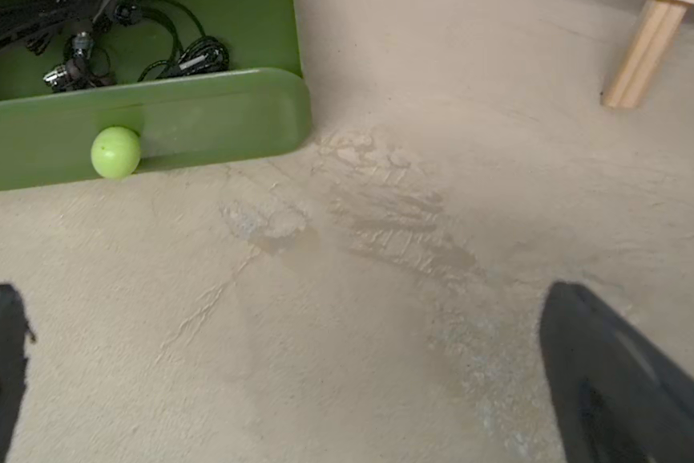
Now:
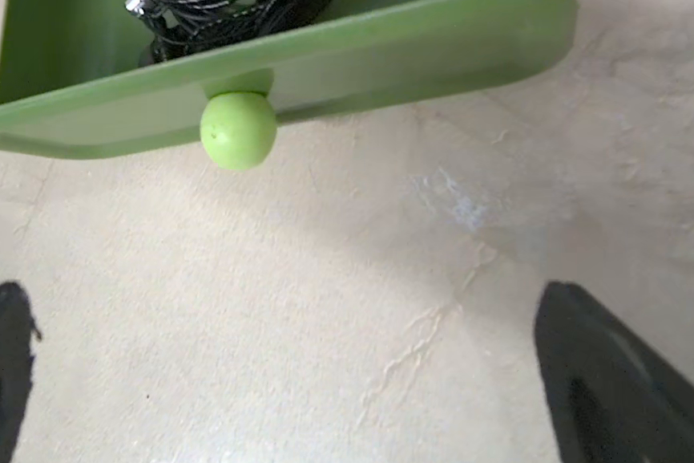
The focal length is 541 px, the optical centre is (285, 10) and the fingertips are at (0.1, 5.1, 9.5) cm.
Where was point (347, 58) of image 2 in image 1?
[192, 106]
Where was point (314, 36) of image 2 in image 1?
[177, 86]
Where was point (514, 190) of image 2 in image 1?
[275, 215]
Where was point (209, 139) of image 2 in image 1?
[99, 153]
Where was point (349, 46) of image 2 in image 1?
[195, 95]
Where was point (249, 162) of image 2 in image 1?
[122, 177]
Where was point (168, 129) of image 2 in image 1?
[54, 166]
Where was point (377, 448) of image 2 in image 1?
[166, 375]
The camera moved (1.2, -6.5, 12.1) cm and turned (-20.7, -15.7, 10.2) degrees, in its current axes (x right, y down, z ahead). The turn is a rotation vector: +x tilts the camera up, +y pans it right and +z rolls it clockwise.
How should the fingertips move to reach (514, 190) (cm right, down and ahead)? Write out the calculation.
In image 1: (275, 215)
Lens distortion: small
With the camera's turn undone = (275, 215) rotated by (20.7, 15.7, -10.2) degrees = (442, -1)
Disparity in y = -1 - 190 = -191 px
Pixels from centre = -1 - 10 = -11 px
Depth = (focal length * move down - pixels from centre * move ahead) / disparity = (541 * (-6.5) - (-11) * 12.1) / (-191) = (-3516.5 - (-133.1)) / (-191) = -3383.4 / (-191) = 17.7 cm
Right of the camera ~ 7.5 cm
Down from the camera ~ 5.5 cm
From the fingertips = (right, down, depth) - fingertips = (7.5, 5.5, 17.7) - (0.1, 5.1, 9.5) = (7.4, 0.4, 8.2) cm
Is that point where the fingertips would close? no
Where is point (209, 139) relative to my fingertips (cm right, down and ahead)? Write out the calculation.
In image 1: (99, 153)
Lens distortion: small
With the camera's turn undone = (99, 153) rotated by (20.7, 15.7, -10.2) degrees = (267, -33)
Disparity in y = -33 - 139 = -172 px
Pixels from centre = -33 - 10 = -43 px
Depth = (focal length * move down - pixels from centre * move ahead) / disparity = (541 * (-6.5) - (-43) * 12.1) / (-172) = (-3516.5 - (-520.3)) / (-172) = -2996.2 / (-172) = 17.4 cm
Right of the camera ~ -2.5 cm
Down from the camera ~ 3.8 cm
From the fingertips = (right, down, depth) - fingertips = (-2.5, 3.8, 17.4) - (0.1, 5.1, 9.5) = (-2.6, -1.3, 7.9) cm
Is that point where the fingertips would close? no
